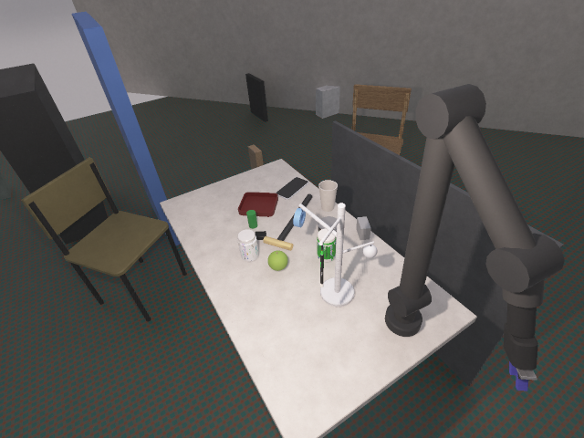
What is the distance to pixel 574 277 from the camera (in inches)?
82.77

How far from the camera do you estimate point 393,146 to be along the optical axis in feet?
8.441

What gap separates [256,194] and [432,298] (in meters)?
0.814

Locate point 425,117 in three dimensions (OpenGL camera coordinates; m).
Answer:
(0.232, 0.177, -0.579)

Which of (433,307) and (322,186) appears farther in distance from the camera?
(322,186)

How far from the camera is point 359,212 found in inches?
74.10

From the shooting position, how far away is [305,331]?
958 mm

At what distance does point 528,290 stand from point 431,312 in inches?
18.20

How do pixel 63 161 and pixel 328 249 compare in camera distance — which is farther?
pixel 63 161

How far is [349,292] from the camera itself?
1.036 meters

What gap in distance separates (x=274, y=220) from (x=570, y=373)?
168.5cm

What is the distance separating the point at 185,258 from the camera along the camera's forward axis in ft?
7.946

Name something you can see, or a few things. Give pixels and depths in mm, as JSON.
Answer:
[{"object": "phone", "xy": [292, 188], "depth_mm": 1490}, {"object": "hammer", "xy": [286, 231], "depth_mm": 1252}, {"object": "jar", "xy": [248, 245], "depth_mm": 1122}, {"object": "cup", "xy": [328, 195], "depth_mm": 1302}]

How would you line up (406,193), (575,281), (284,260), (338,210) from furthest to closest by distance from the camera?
1. (575,281)
2. (406,193)
3. (284,260)
4. (338,210)

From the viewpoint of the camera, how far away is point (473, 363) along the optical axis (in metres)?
1.554

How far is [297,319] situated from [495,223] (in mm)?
616

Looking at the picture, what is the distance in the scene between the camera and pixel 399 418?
61.26 inches

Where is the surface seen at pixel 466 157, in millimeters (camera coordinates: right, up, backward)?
(291, 102, -554)
